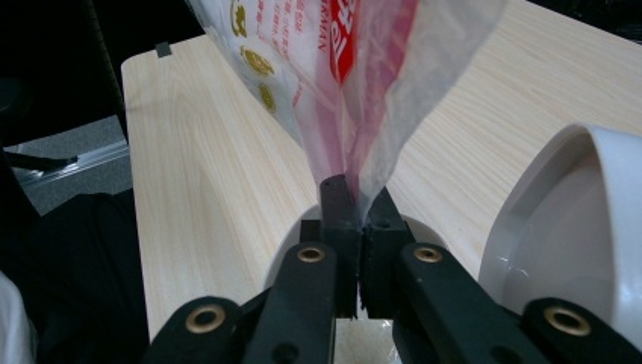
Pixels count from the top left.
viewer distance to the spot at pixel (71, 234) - 37.8 cm
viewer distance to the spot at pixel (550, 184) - 10.7 cm
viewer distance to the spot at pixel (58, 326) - 28.6 cm
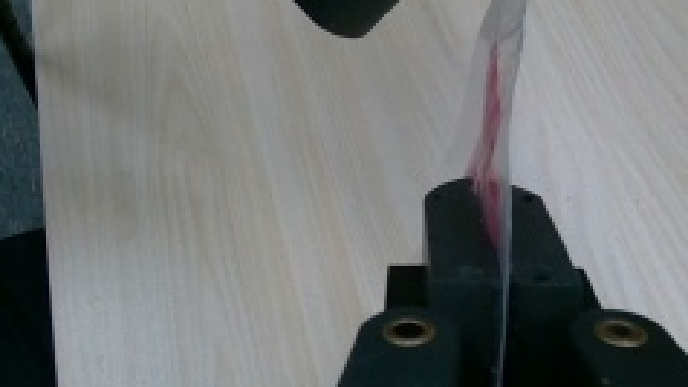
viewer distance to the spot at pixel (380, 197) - 31.9 cm
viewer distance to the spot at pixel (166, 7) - 37.8 cm
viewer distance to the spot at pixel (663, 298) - 29.0 cm
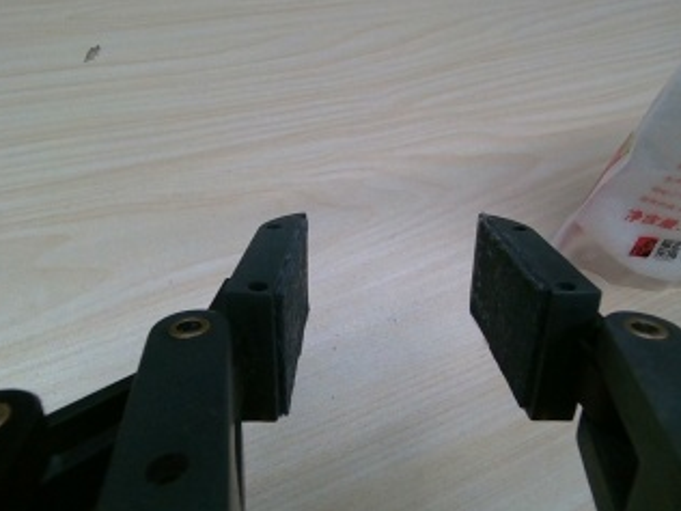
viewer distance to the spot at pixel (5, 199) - 18.8 cm
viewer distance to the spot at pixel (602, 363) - 7.2 cm
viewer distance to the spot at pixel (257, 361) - 8.2 cm
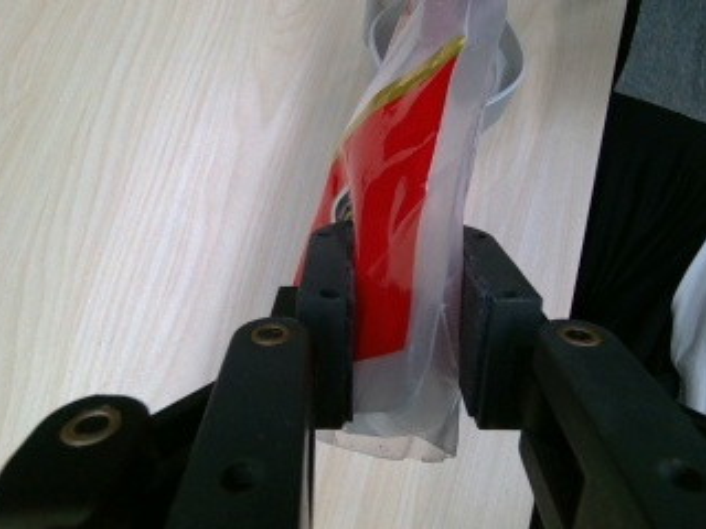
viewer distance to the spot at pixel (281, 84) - 36.0 cm
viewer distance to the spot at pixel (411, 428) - 9.4 cm
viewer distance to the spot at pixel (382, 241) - 9.6 cm
